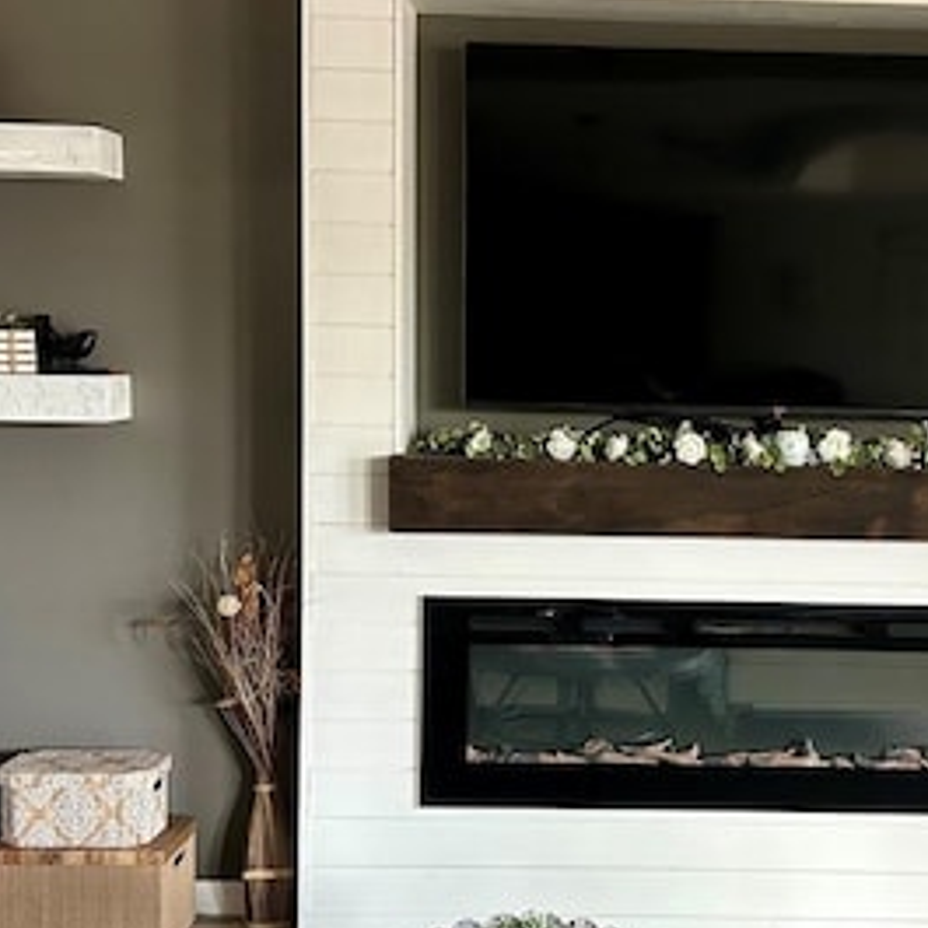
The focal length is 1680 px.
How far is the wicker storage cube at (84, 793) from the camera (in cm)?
383.2
